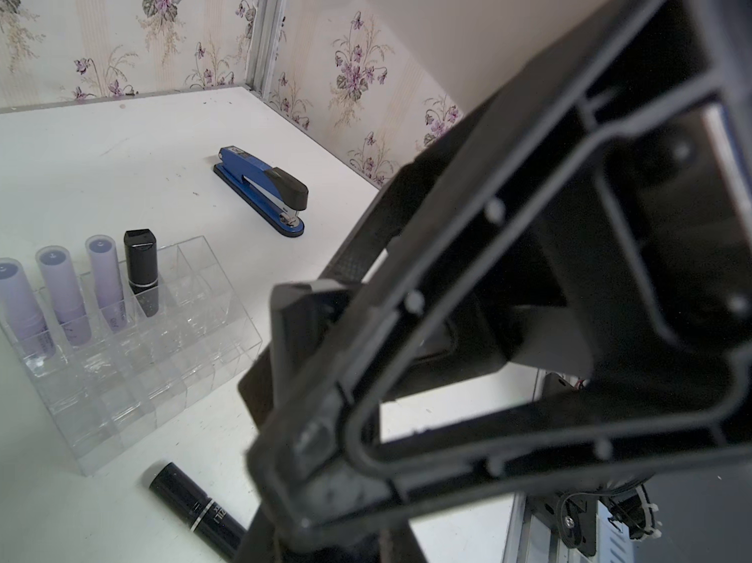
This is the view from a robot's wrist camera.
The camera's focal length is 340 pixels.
How far is the organizer at (122, 388) from my fingertips (cm)? -> Around 24.0 centimetres to the organizer at (122, 388).
side-to-side offset of the blue stapler at (276, 194) from fingertips
I need it in cm. -> Around 7.2 centimetres left.
How far ahead along the tool axis is the blue stapler at (276, 194) from the TCP (cm)? -> Looks like 38.3 centimetres.
